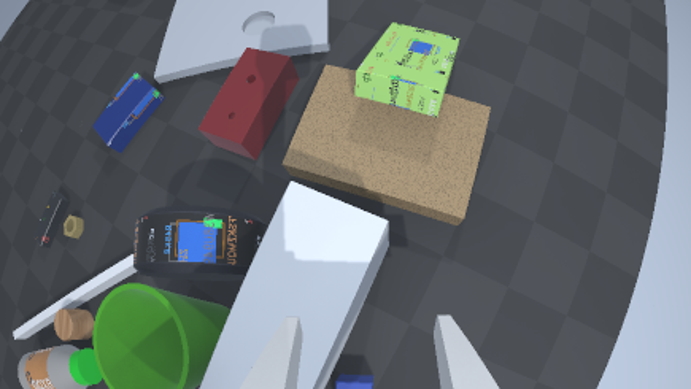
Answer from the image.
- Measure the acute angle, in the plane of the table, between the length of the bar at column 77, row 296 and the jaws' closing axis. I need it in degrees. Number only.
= 25
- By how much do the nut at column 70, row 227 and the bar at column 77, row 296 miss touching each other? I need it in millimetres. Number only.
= 51
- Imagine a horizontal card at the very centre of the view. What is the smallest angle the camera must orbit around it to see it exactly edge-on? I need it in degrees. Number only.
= 72
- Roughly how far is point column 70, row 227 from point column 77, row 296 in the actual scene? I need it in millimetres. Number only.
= 71
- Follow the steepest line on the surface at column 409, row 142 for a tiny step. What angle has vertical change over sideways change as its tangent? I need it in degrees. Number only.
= 0
